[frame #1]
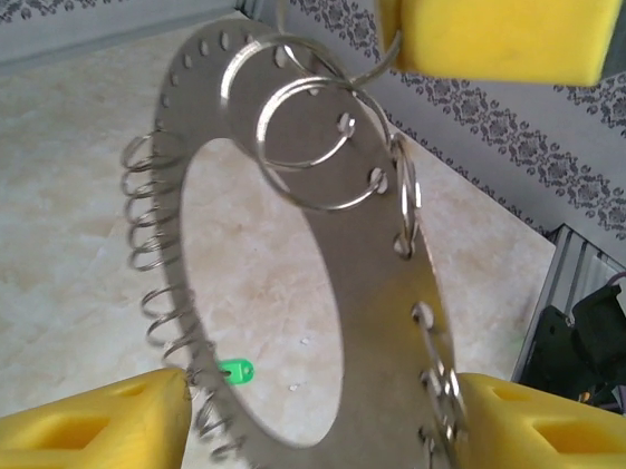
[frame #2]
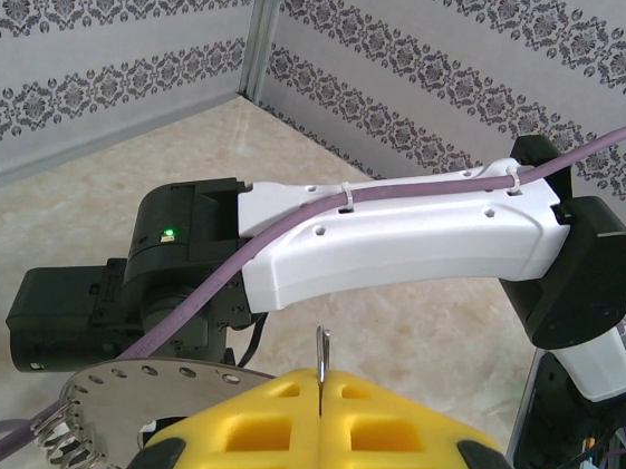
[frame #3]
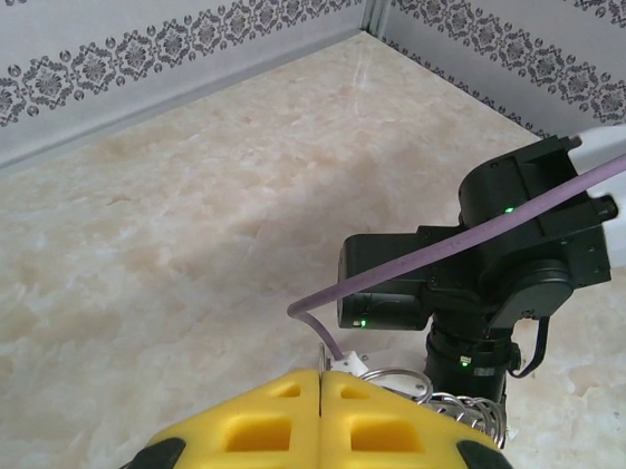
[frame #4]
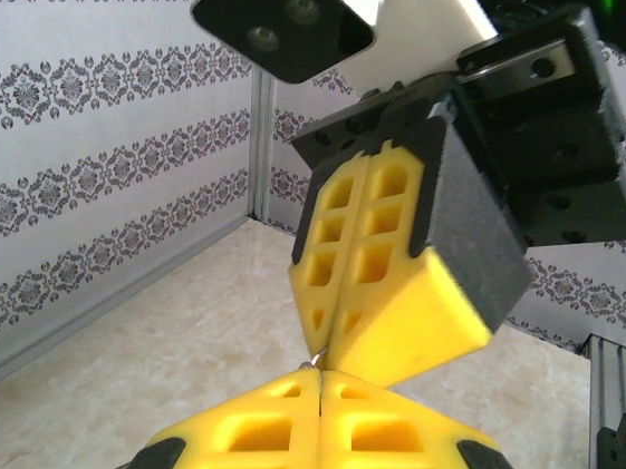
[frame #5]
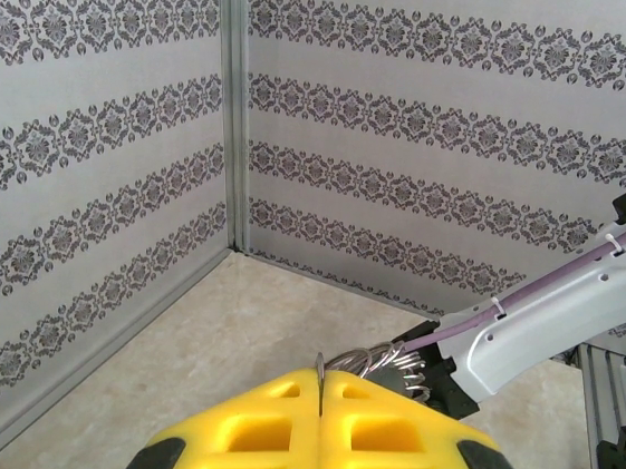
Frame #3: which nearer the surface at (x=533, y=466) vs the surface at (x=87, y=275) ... the surface at (x=533, y=466)
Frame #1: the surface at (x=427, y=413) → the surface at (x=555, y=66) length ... 2.8 inches
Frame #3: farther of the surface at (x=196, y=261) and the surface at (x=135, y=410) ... the surface at (x=196, y=261)
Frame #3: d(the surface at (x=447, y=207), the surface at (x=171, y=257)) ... 14.3 inches
